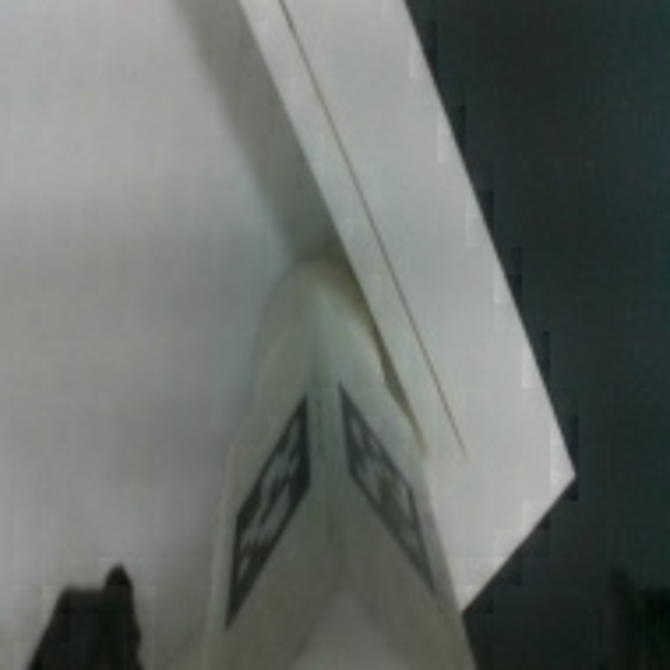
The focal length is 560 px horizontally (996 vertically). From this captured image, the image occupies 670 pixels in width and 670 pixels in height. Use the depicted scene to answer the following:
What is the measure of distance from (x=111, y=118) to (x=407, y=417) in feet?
0.279

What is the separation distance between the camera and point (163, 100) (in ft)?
0.460

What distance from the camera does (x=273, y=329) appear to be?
0.136 m

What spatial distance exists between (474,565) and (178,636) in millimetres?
87

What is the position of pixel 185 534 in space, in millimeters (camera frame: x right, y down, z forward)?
(-43, 32, 162)

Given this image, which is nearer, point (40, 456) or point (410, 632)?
point (410, 632)

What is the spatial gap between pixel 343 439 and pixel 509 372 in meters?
0.060

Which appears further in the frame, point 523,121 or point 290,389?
point 523,121

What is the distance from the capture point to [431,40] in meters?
0.144

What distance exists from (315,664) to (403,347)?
2.76 inches

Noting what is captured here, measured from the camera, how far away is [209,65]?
139 mm

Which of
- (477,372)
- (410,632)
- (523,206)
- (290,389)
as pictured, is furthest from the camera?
(523,206)

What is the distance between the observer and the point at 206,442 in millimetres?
157

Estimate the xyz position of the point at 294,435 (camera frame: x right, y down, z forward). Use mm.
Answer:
(-7, 10, 96)

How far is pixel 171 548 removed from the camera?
6.38 inches

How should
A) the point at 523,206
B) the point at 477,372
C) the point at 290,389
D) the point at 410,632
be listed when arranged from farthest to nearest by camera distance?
the point at 523,206 > the point at 477,372 > the point at 290,389 > the point at 410,632

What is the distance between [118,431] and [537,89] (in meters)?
0.126

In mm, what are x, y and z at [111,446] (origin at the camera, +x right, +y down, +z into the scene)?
(-63, 17, 156)

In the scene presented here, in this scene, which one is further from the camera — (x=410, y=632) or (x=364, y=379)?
(x=364, y=379)

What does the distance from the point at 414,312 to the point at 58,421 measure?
100 millimetres

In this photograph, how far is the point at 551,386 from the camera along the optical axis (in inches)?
6.46

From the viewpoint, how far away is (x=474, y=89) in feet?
0.482

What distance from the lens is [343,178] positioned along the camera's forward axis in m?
0.120
